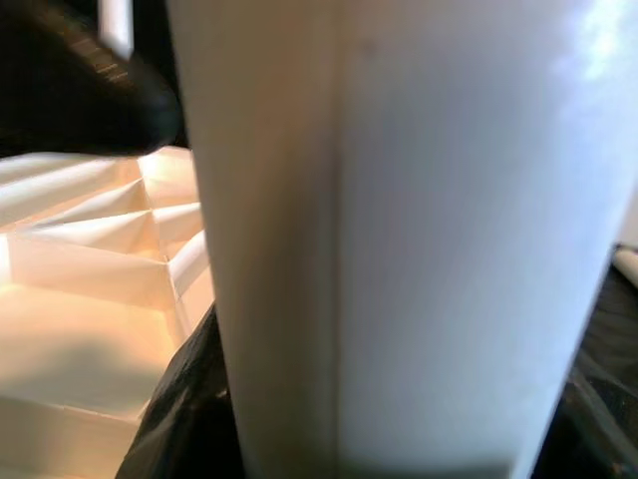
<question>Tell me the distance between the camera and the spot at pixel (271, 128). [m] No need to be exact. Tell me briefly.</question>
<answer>The spot at pixel (271, 128) sits 0.05 metres from the camera.</answer>
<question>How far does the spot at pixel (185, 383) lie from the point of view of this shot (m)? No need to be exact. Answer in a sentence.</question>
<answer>The spot at pixel (185, 383) lies at roughly 0.06 metres from the camera.</answer>
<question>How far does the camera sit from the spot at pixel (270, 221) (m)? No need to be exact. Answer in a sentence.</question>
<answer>The distance between the lens and the spot at pixel (270, 221) is 0.05 metres.</answer>
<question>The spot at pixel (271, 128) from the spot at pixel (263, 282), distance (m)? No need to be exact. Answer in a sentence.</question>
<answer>Measured in 3D, the distance from the spot at pixel (271, 128) to the spot at pixel (263, 282) is 0.02 metres.</answer>
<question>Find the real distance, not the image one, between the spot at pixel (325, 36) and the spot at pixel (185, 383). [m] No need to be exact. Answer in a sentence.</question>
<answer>The Euclidean distance from the spot at pixel (325, 36) to the spot at pixel (185, 383) measures 0.05 metres.</answer>
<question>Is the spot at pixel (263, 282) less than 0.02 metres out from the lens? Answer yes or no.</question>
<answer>No.</answer>
